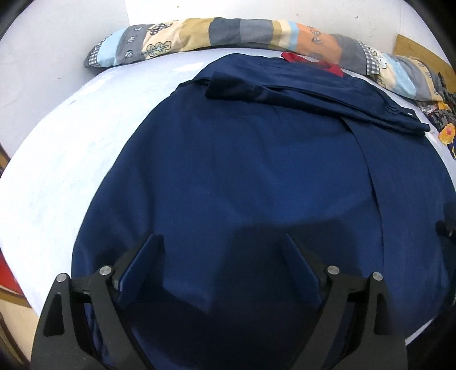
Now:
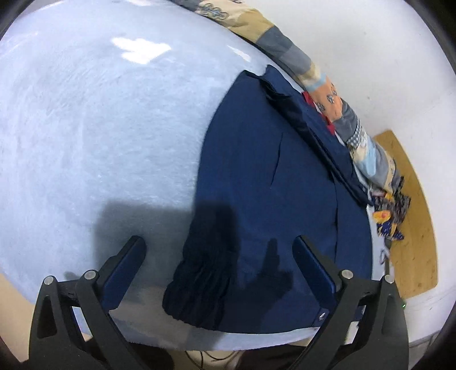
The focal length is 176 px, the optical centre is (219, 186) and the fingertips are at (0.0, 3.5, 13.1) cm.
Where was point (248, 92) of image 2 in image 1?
[178, 103]
